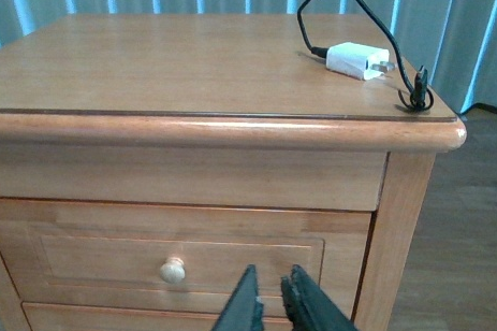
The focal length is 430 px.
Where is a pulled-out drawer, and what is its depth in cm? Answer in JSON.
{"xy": [72, 254], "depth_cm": 43.6}
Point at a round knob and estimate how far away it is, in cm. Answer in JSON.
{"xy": [172, 271], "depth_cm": 41.1}
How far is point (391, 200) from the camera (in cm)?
36.5
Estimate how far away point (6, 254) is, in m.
0.445
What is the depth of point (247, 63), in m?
0.449
